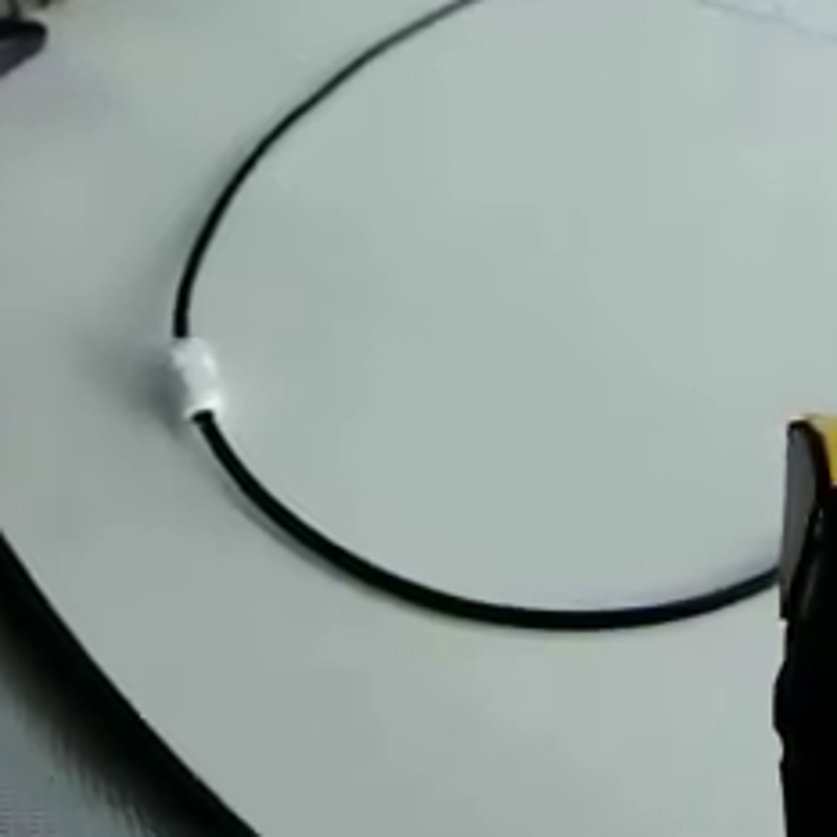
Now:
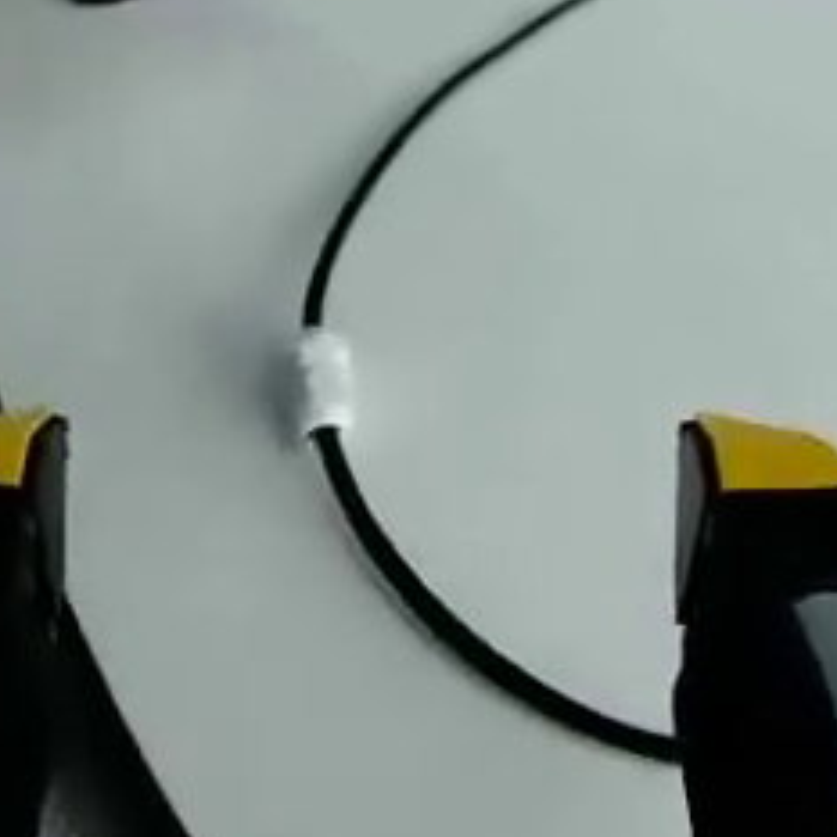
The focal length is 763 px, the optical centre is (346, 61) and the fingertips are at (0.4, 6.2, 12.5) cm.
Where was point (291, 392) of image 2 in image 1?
[171, 389]
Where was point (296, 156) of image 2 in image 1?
[151, 202]
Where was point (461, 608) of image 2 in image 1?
[336, 536]
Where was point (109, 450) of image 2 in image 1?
[33, 450]
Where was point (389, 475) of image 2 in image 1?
[259, 443]
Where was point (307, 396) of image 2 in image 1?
[184, 391]
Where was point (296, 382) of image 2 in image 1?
[174, 381]
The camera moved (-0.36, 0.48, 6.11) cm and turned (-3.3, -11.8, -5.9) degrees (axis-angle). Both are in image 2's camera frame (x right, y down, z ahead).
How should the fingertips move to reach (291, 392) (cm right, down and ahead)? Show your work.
Match in image 1: (171, 389)
Lens distortion: too large to triangulate
Depth by eye ≈ 20.8 cm
Right of the camera ≈ -1.6 cm
Down from the camera ≈ 9.7 cm
From the fingertips = (right, down, depth) - fingertips = (-1.6, 9.7, 20.8) - (0.4, 6.2, 12.5) = (-2.0, 3.5, 8.3) cm
Would the fingertips close on that exact spot? no
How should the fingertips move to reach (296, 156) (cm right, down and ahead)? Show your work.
Match in image 1: (151, 202)
Lens distortion: too large to triangulate
Depth by eye ≈ 31.7 cm
Right of the camera = (x - centre x) · depth / focal length = (296 - 346) · 31.7 / 763 = -2.1 cm
Down from the camera = (y - centre y) · depth / focal length = (156 - 61) · 31.7 / 763 = 3.9 cm
From the fingertips = (right, down, depth) - fingertips = (-2.1, 3.9, 31.7) - (0.4, 6.2, 12.5) = (-2.5, -2.3, 19.2) cm
Would the fingertips close on that exact spot? no
